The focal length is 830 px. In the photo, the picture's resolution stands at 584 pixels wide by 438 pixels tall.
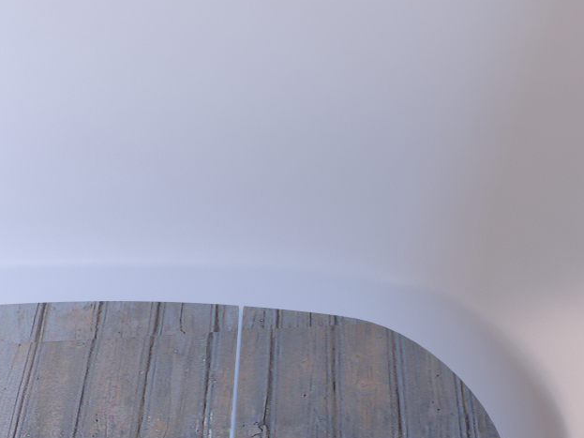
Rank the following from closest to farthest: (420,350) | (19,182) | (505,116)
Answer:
1. (505,116)
2. (420,350)
3. (19,182)

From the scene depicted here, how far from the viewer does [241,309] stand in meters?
1.27

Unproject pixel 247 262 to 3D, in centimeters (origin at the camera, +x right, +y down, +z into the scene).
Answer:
(-7, 7, 127)

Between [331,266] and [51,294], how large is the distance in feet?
1.44

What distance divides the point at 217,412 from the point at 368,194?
37 cm

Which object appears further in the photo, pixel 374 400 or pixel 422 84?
pixel 374 400

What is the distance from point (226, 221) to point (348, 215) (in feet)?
0.61

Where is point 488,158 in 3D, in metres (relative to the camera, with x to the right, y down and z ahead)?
(0.26, -0.08, 1.07)

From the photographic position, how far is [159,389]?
1.21 metres

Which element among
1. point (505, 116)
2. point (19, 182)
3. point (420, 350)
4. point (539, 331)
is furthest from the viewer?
point (19, 182)

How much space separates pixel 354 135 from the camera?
112 centimetres

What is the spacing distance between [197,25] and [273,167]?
0.76 ft

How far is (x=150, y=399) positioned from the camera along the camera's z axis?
1198 mm

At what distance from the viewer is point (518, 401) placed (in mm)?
1101

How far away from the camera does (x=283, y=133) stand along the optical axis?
1.14m

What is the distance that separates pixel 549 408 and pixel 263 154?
516 mm

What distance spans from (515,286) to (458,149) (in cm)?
20

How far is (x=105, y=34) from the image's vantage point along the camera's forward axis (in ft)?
3.58

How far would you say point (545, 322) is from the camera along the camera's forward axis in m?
1.09

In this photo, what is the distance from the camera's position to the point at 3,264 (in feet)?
4.38

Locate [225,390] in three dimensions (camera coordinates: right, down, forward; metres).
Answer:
(-0.09, 0.24, 1.19)

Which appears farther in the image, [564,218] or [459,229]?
[459,229]
